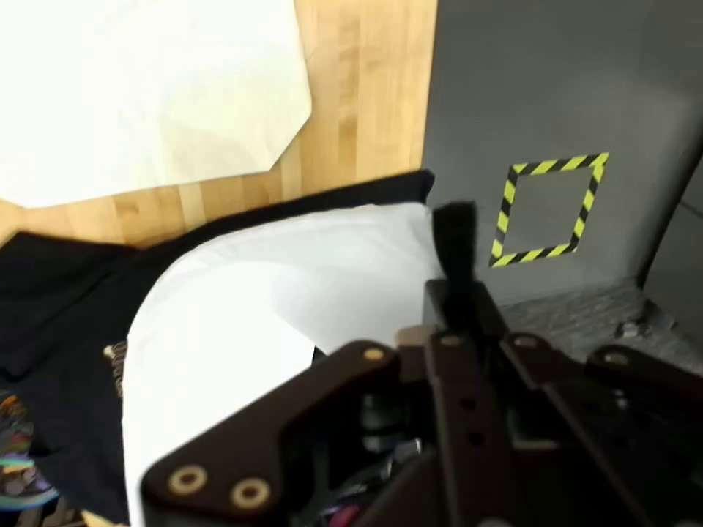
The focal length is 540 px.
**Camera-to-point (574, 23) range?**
about 170 cm

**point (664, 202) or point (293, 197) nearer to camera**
point (293, 197)

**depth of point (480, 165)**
about 187 cm

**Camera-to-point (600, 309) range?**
about 253 cm

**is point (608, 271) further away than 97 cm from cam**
yes

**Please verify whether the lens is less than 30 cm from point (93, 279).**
no

